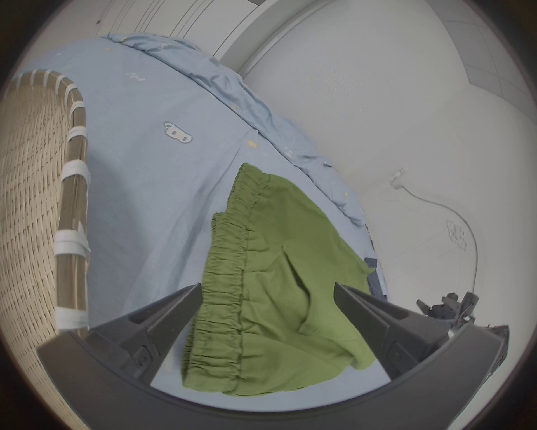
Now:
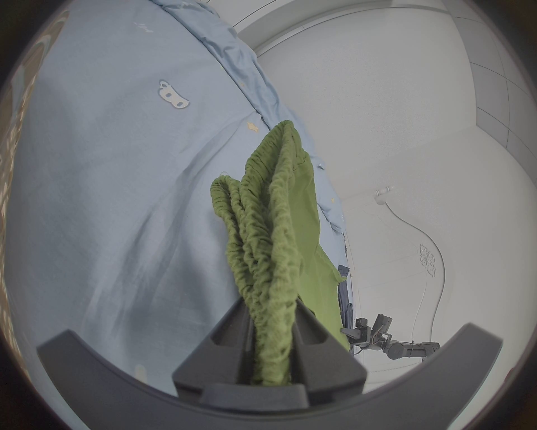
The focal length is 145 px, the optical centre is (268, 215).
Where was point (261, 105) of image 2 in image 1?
[255, 121]
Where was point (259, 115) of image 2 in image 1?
[256, 131]
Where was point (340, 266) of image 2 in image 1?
[366, 258]
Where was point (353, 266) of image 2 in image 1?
[382, 257]
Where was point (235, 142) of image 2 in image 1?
[237, 160]
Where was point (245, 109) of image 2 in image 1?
[241, 129]
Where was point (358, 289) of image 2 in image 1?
[391, 279]
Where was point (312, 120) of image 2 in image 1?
[311, 122]
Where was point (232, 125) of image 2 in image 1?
[232, 146]
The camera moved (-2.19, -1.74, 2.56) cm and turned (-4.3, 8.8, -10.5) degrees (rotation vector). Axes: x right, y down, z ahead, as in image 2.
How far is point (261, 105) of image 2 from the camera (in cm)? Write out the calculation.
Match in image 1: (255, 121)
Lens distortion: too large to triangulate
Depth by eye ≈ 36.2 cm
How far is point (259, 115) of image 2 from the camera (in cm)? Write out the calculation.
Match in image 1: (256, 131)
Lens distortion: too large to triangulate
Depth by eye ≈ 36.0 cm
